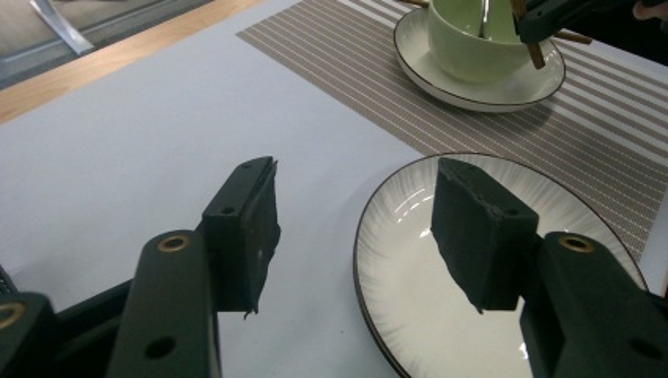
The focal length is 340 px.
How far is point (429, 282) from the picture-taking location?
0.23 meters

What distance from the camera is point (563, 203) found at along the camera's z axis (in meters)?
0.25

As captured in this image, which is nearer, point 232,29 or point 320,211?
point 320,211

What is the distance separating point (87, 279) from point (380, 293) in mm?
200

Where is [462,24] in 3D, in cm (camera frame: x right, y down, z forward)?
(14.4, -18.3, 37.9)

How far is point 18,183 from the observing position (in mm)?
273

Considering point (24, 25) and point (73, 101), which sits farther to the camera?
point (24, 25)

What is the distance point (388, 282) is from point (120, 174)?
0.769 feet

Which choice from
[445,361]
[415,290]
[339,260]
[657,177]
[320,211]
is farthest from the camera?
[657,177]

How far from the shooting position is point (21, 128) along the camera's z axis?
1.002 feet

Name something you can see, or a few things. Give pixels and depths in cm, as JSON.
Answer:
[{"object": "green cup", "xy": [463, 35], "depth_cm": 30.1}]

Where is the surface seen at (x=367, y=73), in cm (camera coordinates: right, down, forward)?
(3.8, -12.7, 37.5)

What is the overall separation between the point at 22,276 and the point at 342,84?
0.31 meters

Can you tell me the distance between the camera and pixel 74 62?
0.39 m

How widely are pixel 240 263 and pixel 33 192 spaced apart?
0.29 metres

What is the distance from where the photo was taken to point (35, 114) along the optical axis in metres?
0.32

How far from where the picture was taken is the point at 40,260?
0.24 m

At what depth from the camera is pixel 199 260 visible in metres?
0.07
